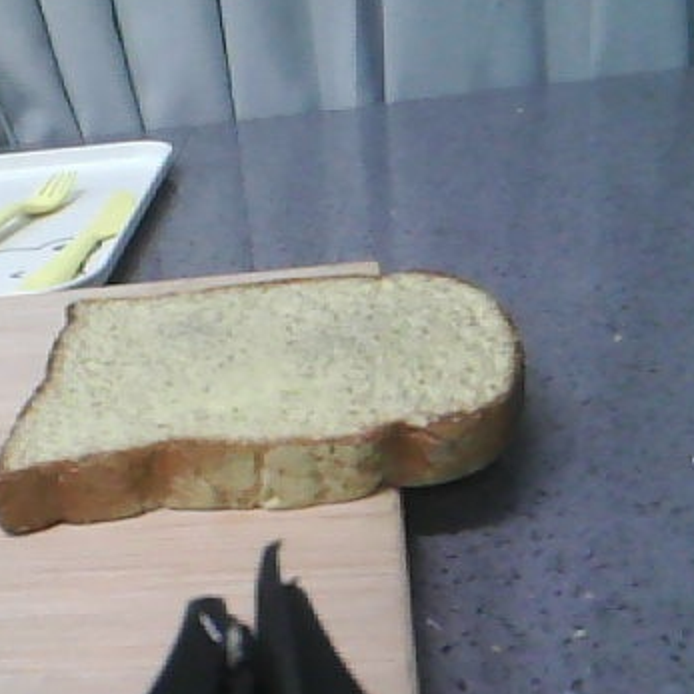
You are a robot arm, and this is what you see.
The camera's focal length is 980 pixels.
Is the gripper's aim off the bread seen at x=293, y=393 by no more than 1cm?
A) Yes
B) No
B)

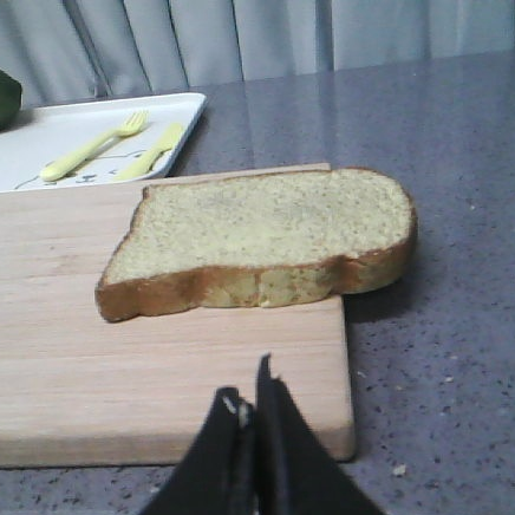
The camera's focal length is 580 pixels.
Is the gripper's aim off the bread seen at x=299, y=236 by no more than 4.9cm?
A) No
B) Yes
B)

